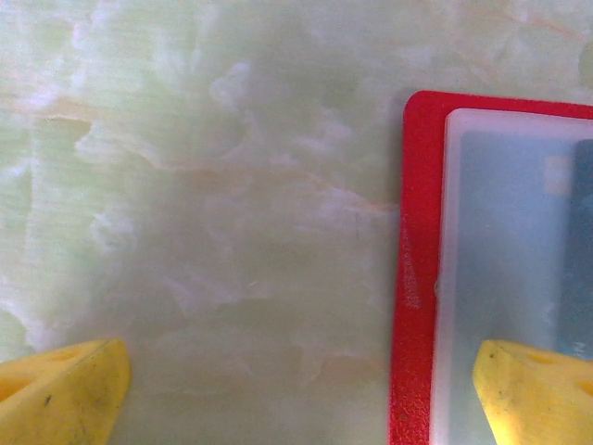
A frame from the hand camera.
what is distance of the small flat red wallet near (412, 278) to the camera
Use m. Around 0.099 m.
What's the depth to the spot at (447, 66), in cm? Around 10.8 cm.
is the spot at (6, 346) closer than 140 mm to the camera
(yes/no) Yes.
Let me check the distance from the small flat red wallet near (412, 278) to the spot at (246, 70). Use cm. Around 7.6 cm.
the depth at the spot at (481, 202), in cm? Around 10.1 cm.
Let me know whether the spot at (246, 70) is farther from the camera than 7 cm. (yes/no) Yes.
